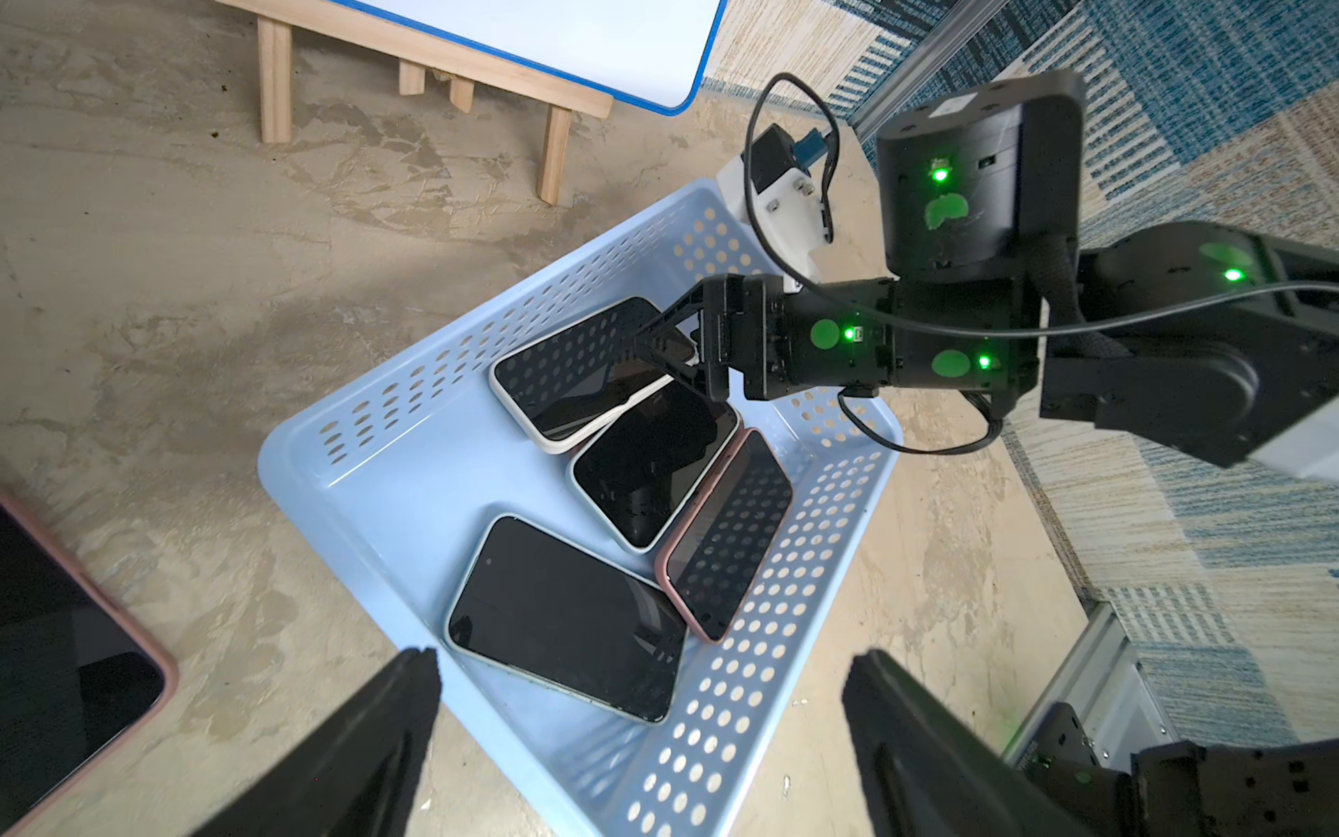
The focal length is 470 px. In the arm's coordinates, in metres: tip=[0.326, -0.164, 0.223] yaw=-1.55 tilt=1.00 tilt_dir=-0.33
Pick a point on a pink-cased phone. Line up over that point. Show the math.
Pink-cased phone: pixel (141, 640)
Spot straight below the gripper: (481, 657)
Gap right in the picture ≈ -0.138 m
Gap up in the picture ≈ 0.007 m
Picture right, in the arm's axes = (cos(yaw), sin(yaw)) = (cos(-1.55), sin(-1.55)) = (0.021, -1.000)
Picture up, in the arm's axes = (-sin(yaw), cos(yaw)) = (1.000, 0.021)
Move = gap right × picture right + gap up × picture up = -0.138 × (0.021, -1.000) + 0.007 × (1.000, 0.021) = (0.004, 0.138) m
Target = tip + move = (0.326, -0.164) + (0.004, 0.138) = (0.330, -0.026) m
Distance to move = √(0.004² + 0.138²) = 0.138 m
Lined up already (within 0.02 m)? 0.138 ≥ 0.02, so no
